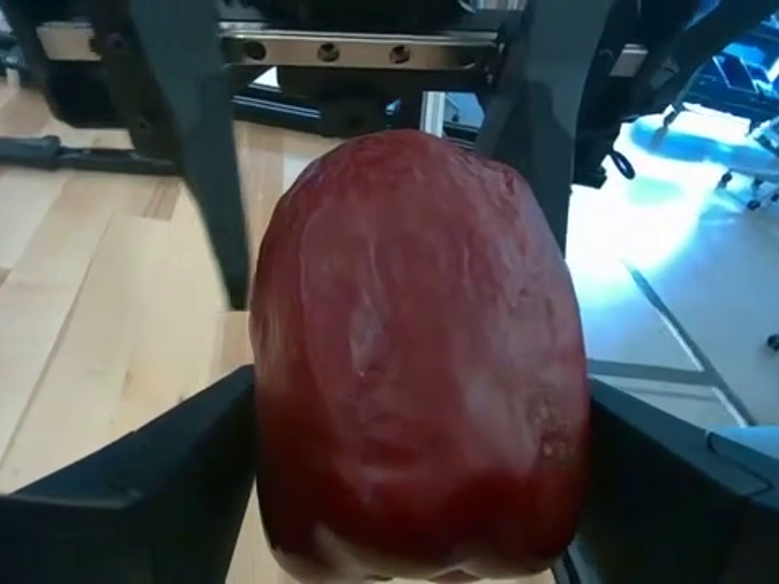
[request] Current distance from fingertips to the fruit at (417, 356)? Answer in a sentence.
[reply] The distance separating the fruit at (417, 356) from the fingertips is 3.5 cm.
